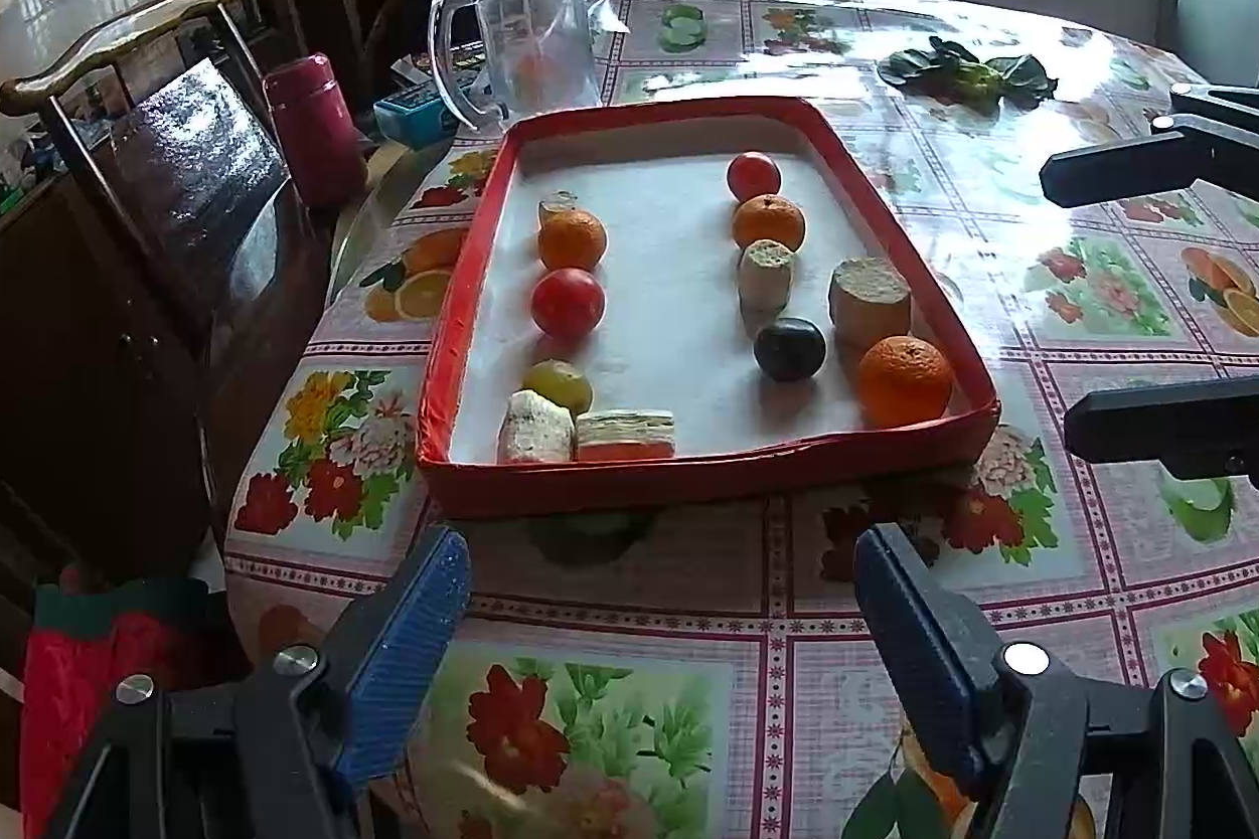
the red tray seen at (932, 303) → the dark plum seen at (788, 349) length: 70 millimetres
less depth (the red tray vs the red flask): The red tray
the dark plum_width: 28 millimetres
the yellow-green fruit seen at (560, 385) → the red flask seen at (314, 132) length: 396 millimetres
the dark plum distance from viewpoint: 231 millimetres
